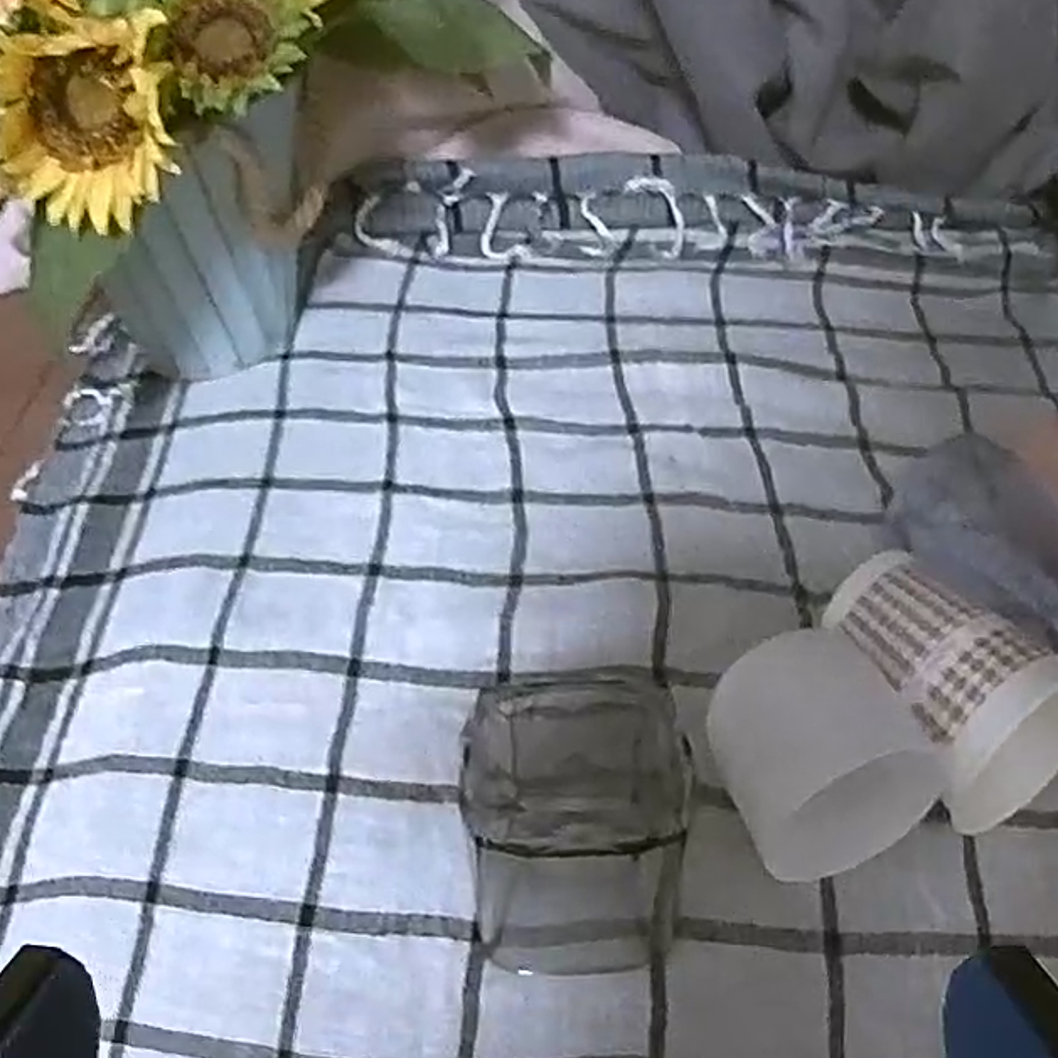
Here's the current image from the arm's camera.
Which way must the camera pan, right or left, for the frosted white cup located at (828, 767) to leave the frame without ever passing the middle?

left

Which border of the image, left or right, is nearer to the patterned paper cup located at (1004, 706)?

right

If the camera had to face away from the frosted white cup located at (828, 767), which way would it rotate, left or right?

left

